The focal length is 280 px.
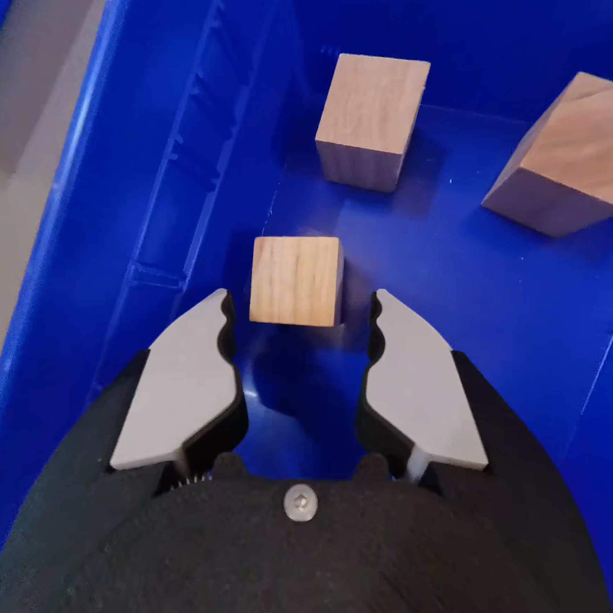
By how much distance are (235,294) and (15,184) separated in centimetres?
16.1

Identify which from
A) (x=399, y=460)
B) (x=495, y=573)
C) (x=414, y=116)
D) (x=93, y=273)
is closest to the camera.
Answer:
(x=495, y=573)

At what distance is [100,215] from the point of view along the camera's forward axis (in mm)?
86

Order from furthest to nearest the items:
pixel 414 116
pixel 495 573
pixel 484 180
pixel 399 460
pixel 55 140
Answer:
pixel 55 140
pixel 484 180
pixel 414 116
pixel 399 460
pixel 495 573

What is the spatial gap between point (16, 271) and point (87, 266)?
0.145 metres

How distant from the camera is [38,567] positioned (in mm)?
45

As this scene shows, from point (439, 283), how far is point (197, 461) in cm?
13.5

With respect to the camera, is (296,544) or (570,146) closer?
(296,544)

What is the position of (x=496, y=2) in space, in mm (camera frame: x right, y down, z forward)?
(69, -110, 104)

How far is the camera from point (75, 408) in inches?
3.83

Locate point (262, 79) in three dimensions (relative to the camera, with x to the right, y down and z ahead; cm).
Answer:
(-2.0, -10.1, 12.8)

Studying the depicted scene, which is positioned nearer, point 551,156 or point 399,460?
point 399,460

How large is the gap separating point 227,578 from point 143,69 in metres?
0.123

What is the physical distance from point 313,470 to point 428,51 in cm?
21.4

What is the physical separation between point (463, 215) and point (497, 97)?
2.14 inches

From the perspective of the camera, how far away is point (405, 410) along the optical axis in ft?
0.232

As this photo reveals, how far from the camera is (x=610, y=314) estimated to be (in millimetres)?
132

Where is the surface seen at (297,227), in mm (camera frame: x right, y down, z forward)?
(-5, -46, 164)

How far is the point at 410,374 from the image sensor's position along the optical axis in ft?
0.266

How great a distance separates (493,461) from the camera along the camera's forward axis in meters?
0.060

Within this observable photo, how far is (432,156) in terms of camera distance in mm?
152

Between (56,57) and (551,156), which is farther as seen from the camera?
(56,57)

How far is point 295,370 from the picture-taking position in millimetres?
160
